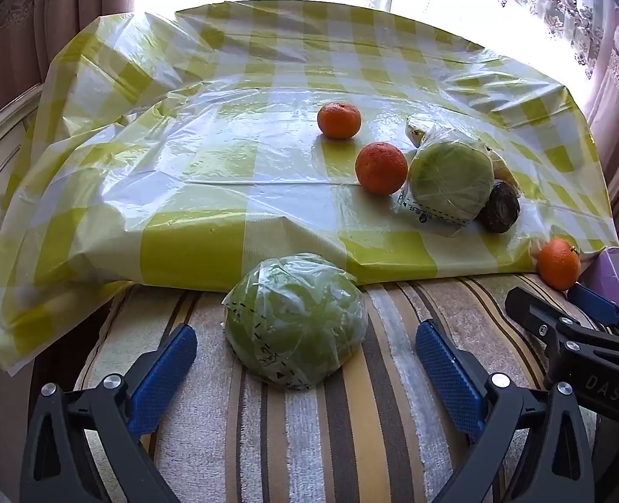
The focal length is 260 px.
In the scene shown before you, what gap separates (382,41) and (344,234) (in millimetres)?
581

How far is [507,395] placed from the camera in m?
0.052

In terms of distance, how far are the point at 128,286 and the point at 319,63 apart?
0.515 meters

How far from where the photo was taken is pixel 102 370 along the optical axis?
9.0 cm

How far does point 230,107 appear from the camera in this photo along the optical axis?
0.930 feet

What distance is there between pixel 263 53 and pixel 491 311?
1.841 ft

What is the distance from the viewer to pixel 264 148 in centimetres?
21.9

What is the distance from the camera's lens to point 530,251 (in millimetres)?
165

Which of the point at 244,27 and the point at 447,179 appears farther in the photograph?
the point at 244,27

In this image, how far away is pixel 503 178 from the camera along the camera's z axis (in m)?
0.170

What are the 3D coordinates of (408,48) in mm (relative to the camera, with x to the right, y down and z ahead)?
(236, -481, 460)

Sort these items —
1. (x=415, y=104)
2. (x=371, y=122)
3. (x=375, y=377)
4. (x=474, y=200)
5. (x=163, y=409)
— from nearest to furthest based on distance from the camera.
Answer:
1. (x=163, y=409)
2. (x=375, y=377)
3. (x=474, y=200)
4. (x=371, y=122)
5. (x=415, y=104)

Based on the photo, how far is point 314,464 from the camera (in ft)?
0.234

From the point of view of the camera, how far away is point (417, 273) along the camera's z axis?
14.4 centimetres

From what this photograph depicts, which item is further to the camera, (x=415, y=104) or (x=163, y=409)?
(x=415, y=104)

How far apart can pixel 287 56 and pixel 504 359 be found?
1.887 ft

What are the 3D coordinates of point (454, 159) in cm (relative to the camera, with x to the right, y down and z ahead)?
(9.2, -5.8, 14.3)

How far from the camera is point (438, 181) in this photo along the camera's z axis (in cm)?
15.2

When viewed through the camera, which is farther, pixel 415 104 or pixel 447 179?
pixel 415 104

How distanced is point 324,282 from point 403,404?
2.37 inches

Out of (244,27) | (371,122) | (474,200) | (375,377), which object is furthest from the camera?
(244,27)

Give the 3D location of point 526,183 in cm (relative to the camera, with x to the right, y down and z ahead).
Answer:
(27.0, -8.5, 23.9)

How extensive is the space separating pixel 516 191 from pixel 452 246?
9.6 centimetres
